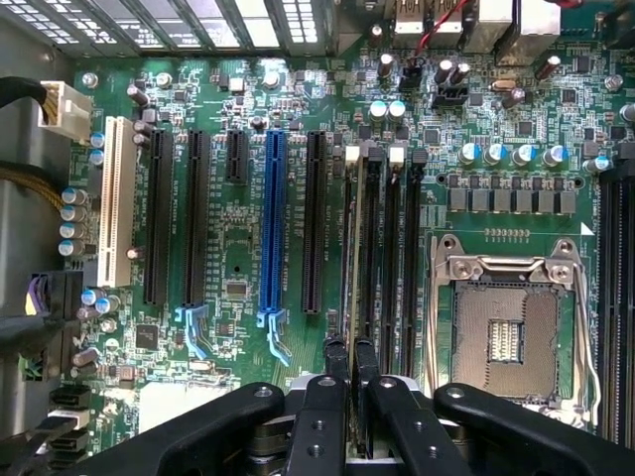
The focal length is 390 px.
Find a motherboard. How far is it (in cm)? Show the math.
Pixel: (272, 205)
Edge pixels: (63, 253), (599, 229)
Span in the image = sqrt((599 - 63)^2 + (253 - 229)^2) = 537 px
Physical span: about 27.0 cm
Depth = focal length * physical span / span in the image = 390 * 27.0 / 537 = 19.6 cm
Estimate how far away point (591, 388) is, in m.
0.18
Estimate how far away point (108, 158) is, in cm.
19.3
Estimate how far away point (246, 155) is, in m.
0.20
